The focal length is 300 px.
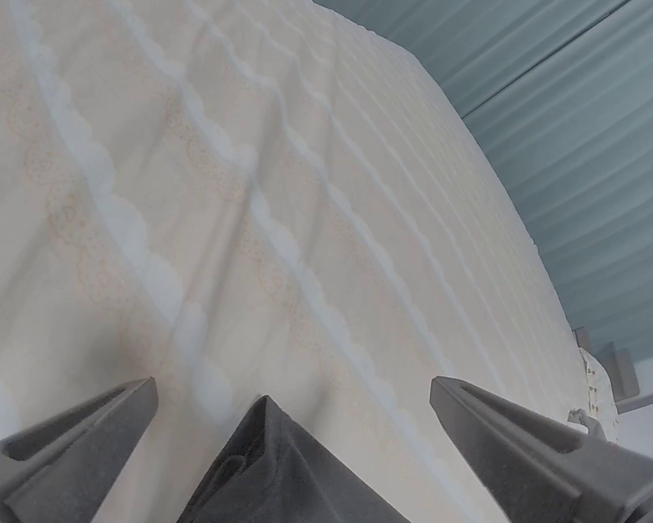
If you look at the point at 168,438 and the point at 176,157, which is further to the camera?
the point at 176,157

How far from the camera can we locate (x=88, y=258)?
0.305 feet

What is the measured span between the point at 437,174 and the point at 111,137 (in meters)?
0.430

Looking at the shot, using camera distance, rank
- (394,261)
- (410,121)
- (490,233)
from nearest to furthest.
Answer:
(394,261), (410,121), (490,233)

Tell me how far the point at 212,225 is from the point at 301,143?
0.115 metres

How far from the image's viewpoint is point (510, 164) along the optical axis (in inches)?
48.94

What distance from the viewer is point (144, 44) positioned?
0.147m

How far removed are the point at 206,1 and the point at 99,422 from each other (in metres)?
0.341

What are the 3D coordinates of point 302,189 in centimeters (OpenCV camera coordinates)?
(-1.6, -4.8, 19.5)

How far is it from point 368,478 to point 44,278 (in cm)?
18.1

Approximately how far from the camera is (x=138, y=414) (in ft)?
0.247

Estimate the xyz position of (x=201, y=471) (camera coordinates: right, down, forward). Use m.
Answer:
(-0.045, 0.081, 0.095)

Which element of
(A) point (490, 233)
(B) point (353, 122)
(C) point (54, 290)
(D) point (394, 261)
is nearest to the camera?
(C) point (54, 290)

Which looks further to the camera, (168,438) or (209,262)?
(209,262)

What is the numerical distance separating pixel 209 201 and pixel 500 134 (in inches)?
57.91

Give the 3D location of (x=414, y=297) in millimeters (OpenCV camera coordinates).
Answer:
(73, 30, 244)

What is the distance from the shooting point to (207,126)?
15.9 cm

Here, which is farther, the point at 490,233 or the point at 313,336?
the point at 490,233

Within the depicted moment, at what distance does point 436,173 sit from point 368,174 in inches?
8.24

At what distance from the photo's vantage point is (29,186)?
81 millimetres

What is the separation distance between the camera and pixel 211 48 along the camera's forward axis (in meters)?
0.191

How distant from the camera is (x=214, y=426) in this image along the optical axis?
4.17 inches

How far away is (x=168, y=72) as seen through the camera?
0.153m
